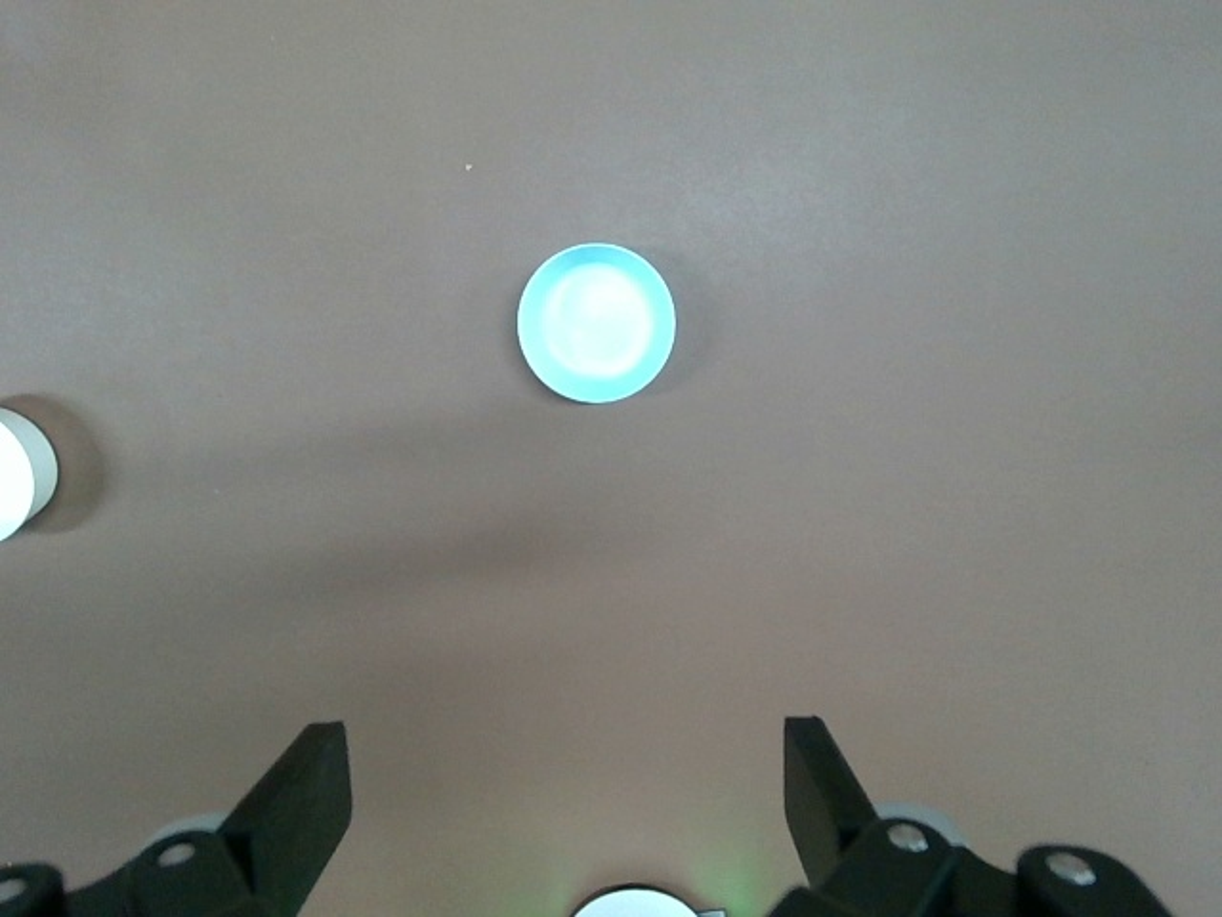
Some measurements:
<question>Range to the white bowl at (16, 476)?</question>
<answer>~56.6 centimeters</answer>
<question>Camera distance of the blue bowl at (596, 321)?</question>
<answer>~60.2 centimeters</answer>
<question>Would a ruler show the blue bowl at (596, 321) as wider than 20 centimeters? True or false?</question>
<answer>false</answer>
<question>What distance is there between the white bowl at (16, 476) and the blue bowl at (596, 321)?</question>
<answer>~46.7 centimeters</answer>
